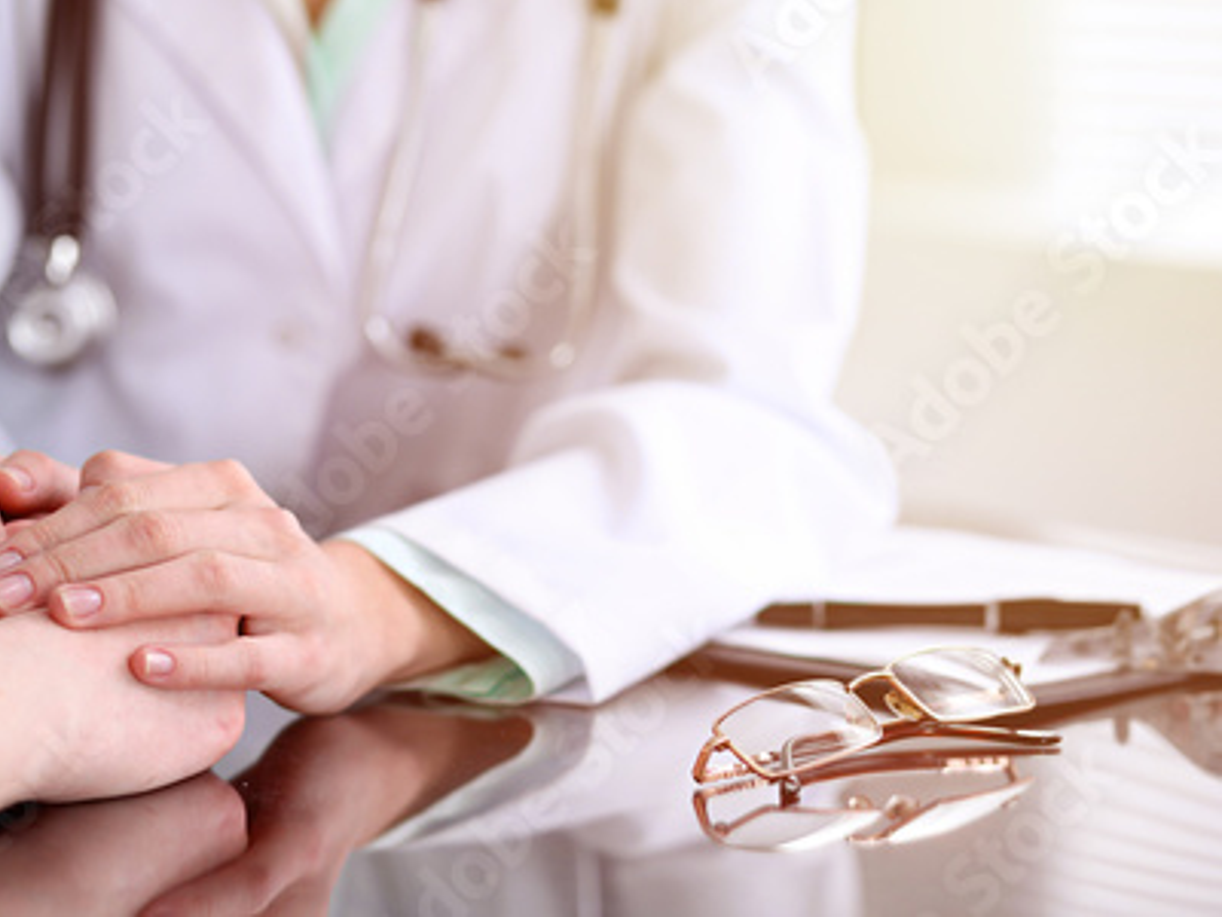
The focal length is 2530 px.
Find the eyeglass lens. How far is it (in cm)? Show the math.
Position in the image: (798, 729)
Edge pixels: (725, 735), (875, 716)
Apparent size = √((875 - 725)² + (735 - 716)²) = 151 px
True size ≈ 4.9 cm
Distance from the camera = focal length × true size / apparent size = 2530 × 4.9 / 151 = 82.1 cm
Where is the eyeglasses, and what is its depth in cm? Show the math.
Position in the image: (856, 729)
Edge pixels: (704, 747), (1024, 686)
Apparent size = √((1024 - 704)² + (747 - 686)²) = 326 px
True size ≈ 10.6 cm
Distance from the camera = focal length × true size / apparent size = 2530 × 10.6 / 326 = 82.3 cm
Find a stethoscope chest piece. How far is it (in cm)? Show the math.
Position in the image: (62, 310)
Edge pixels: (35, 365), (80, 249)
Apparent size = √((80 - 35)² + (365 - 249)²) = 124 px
True size ≈ 5.8 cm
Distance from the camera = focal length × true size / apparent size = 2530 × 5.8 / 124 = 118.3 cm
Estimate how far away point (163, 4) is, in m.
1.197
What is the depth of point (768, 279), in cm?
112.1
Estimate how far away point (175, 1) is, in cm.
119.7
